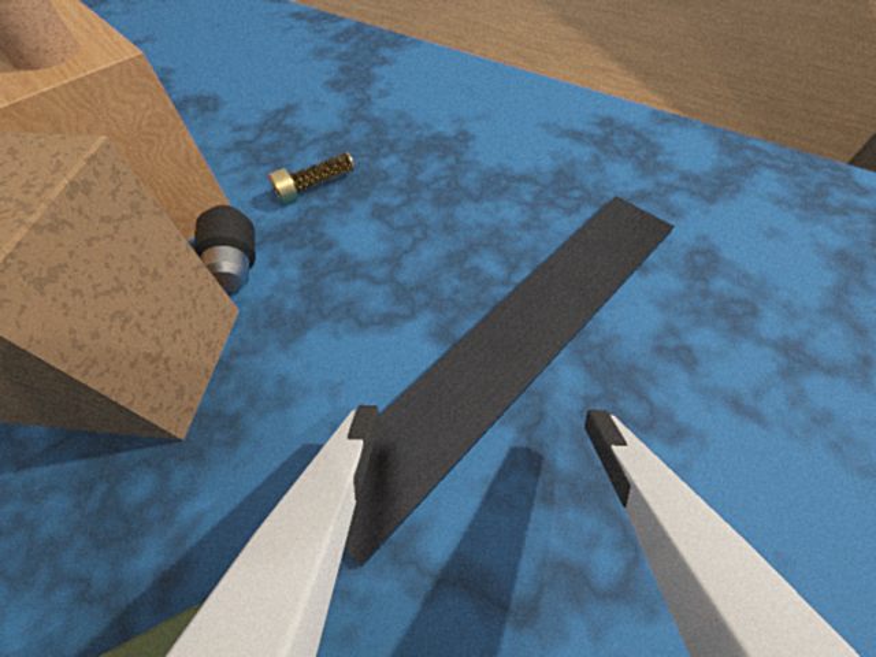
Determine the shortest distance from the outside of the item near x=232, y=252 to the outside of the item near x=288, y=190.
about 2.0 centimetres
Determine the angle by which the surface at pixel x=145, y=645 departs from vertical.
about 89°
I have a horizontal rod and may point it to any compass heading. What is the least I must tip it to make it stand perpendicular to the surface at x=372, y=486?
about 90°
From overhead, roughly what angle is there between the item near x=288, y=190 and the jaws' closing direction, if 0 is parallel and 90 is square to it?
about 33°
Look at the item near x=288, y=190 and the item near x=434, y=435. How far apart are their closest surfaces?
about 10.8 centimetres
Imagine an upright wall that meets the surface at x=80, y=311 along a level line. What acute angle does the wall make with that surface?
about 0°
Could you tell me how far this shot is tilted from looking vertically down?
about 32°
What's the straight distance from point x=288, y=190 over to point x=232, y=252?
about 5.0 centimetres
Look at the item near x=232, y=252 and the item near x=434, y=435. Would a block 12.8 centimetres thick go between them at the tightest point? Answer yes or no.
no
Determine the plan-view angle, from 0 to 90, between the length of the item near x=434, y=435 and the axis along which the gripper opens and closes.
about 48°
